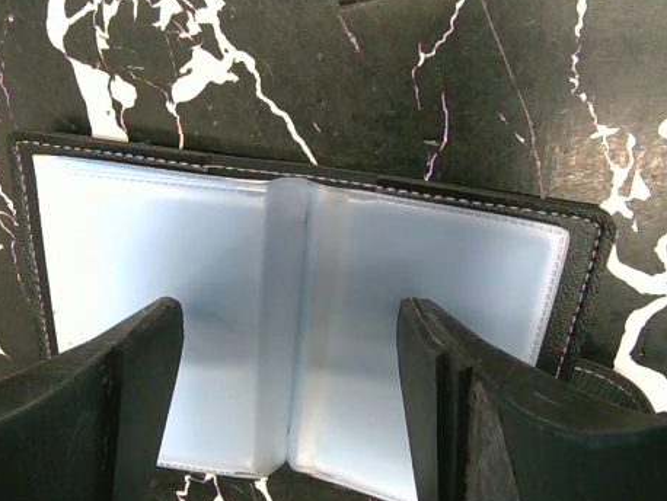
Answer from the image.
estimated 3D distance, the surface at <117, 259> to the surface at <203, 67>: 5.8 centimetres
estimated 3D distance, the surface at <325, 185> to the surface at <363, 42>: 3.6 centimetres
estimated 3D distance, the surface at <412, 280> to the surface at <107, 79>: 9.7 centimetres
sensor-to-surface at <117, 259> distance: 15.9 centimetres
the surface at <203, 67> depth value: 14.4 centimetres
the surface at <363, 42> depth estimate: 13.3 centimetres
